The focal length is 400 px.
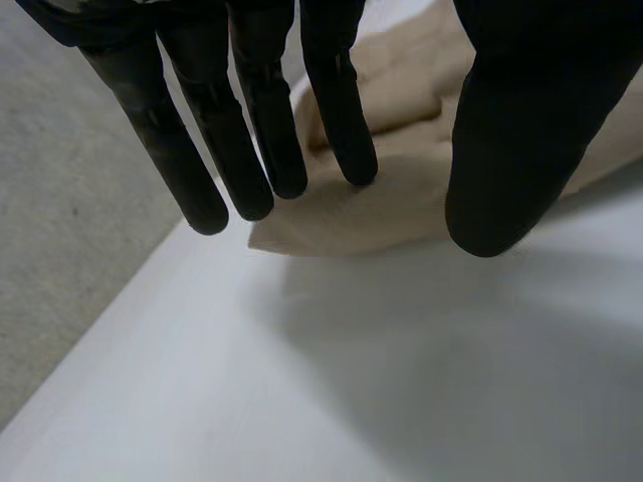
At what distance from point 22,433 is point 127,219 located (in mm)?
248

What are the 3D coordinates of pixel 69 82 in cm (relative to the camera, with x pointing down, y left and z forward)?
(-18.5, 28.9, 44.7)

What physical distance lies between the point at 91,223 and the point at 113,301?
0.099 meters

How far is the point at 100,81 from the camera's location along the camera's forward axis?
1.519 feet

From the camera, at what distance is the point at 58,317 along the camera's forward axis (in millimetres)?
468

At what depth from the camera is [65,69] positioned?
0.444m

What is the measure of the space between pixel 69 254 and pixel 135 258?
72mm

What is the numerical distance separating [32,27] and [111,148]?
14.1 centimetres

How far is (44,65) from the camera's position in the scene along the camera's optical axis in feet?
1.422

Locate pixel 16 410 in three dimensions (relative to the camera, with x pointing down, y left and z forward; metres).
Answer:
(0.194, 0.358, 0.457)

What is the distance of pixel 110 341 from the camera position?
380 millimetres

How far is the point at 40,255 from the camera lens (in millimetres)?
452

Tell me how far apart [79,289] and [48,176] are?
138 millimetres

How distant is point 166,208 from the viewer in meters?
0.519

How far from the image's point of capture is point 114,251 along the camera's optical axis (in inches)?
19.37

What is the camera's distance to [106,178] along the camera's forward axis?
1.570ft

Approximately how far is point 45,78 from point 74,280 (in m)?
0.232

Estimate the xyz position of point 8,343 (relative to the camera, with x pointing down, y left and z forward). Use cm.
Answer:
(11.4, 35.8, 44.6)
